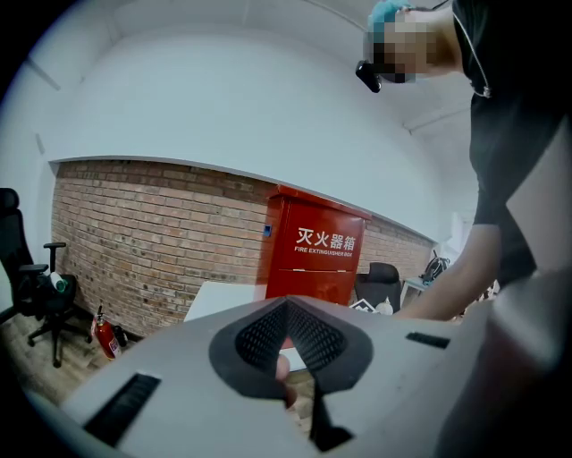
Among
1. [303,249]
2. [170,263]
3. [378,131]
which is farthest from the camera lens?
[378,131]

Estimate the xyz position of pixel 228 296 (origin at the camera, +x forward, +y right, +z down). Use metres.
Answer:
(0.649, -0.309, 0.360)

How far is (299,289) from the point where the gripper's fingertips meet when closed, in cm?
29.2

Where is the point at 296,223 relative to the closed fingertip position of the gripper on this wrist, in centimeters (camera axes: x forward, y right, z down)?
(24.7, 1.9, -7.0)

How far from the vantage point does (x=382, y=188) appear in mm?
1030

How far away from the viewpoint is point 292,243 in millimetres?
359

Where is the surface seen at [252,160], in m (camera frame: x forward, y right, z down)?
(0.690, -0.186, -0.381)

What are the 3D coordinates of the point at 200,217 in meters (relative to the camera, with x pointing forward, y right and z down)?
(0.723, -0.506, -0.069)

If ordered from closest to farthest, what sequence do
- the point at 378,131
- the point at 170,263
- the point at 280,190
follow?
the point at 280,190 < the point at 170,263 < the point at 378,131

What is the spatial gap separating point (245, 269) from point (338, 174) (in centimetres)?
89.5

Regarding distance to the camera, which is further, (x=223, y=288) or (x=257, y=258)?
(x=257, y=258)

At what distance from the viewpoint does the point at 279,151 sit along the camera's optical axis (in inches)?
28.80

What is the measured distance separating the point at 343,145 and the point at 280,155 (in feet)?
1.709

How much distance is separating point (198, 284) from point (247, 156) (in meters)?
0.820

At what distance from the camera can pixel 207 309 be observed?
1.655ft

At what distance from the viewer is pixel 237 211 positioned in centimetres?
79.1

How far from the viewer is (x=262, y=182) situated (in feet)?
2.719

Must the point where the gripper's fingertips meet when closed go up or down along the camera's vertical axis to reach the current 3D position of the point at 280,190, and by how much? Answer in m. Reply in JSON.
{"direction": "up", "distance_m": 0.152}

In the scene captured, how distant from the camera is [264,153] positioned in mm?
705

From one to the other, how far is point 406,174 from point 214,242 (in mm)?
1970

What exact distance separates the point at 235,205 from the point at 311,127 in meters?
0.725

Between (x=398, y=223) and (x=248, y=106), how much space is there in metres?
1.634

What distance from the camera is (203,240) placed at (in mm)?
735

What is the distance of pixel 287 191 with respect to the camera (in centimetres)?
33.6

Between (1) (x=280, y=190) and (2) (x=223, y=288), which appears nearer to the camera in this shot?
(1) (x=280, y=190)

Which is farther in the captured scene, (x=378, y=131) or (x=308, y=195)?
(x=378, y=131)

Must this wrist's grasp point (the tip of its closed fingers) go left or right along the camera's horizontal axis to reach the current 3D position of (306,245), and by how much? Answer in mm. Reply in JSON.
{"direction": "right", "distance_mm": 48}
